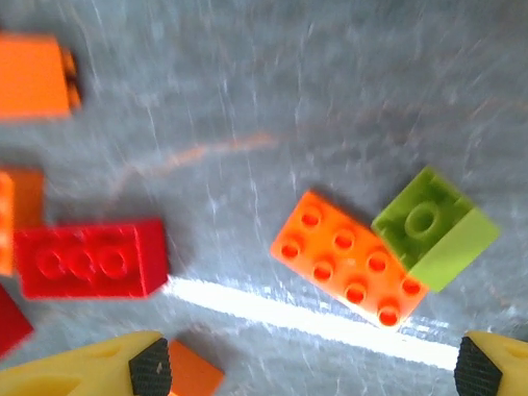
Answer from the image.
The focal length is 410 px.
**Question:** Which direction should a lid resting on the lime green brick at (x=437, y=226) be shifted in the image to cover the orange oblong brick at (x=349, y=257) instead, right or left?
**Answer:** Left

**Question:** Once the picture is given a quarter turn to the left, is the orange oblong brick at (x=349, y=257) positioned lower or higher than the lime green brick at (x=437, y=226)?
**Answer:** Lower

